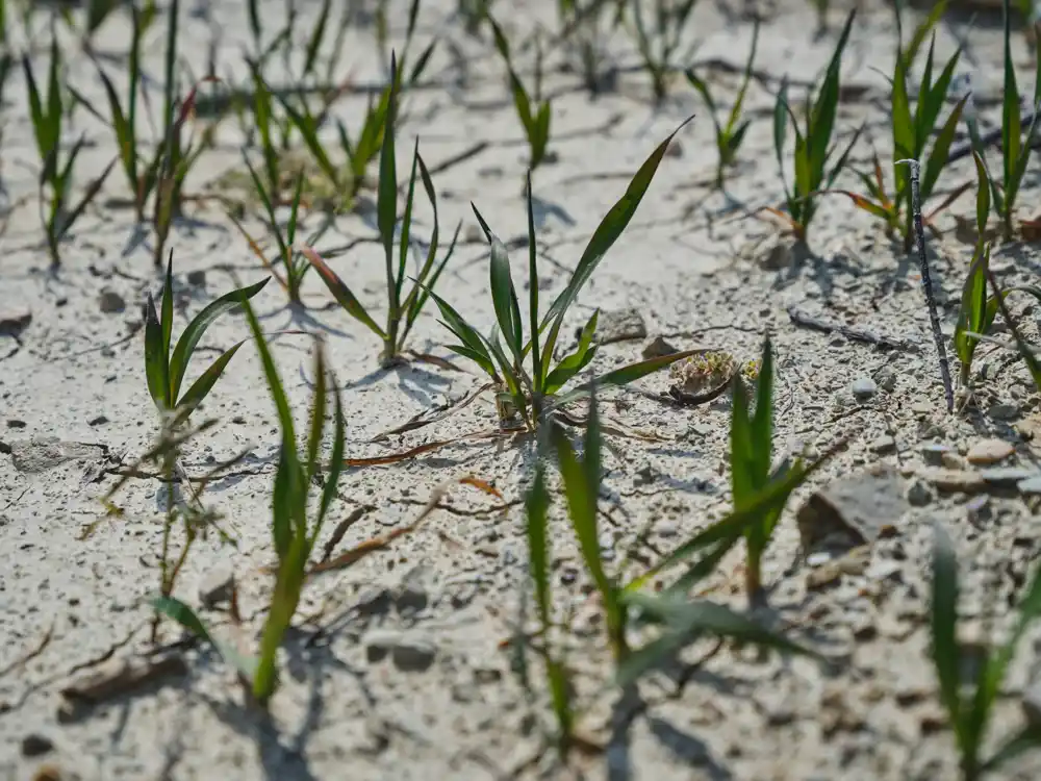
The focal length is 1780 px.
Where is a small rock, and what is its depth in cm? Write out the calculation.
Location: (853, 509)
Edges: (800, 534), (902, 486)
Span in the image = √((902 - 800)² + (534 - 486)²) = 113 px
Actual span ≈ 4.0 cm
Distance from the camera = focal length · actual span / span in the image = 1780 · 4.0 / 113 = 63.0 cm
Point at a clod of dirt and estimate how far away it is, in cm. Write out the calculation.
Location: (116, 682)
Edges: (58, 711), (181, 657)
Span in the image = √((181 - 58)² + (711 - 657)²) = 134 px
Actual span ≈ 4.6 cm
Distance from the camera = focal length · actual span / span in the image = 1780 · 4.6 / 134 = 61.1 cm
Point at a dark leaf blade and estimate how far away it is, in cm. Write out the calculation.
Location: (201, 329)
Edges: (170, 385), (265, 277)
Span in the image = √((265 - 170)² + (385 - 277)²) = 144 px
Actual span ≈ 5.7 cm
Distance from the camera = focal length · actual span / span in the image = 1780 · 5.7 / 144 = 70.5 cm
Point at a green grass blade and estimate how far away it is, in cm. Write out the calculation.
Location: (611, 229)
Edges: (544, 325), (686, 119)
Span in the image = √((686 - 544)² + (325 - 119)²) = 250 px
Actual span ≈ 10.0 cm
Distance from the camera = focal length · actual span / span in the image = 1780 · 10.0 / 250 = 71.2 cm
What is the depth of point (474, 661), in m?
0.604
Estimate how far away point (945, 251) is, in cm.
84.2
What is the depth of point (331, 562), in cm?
64.9
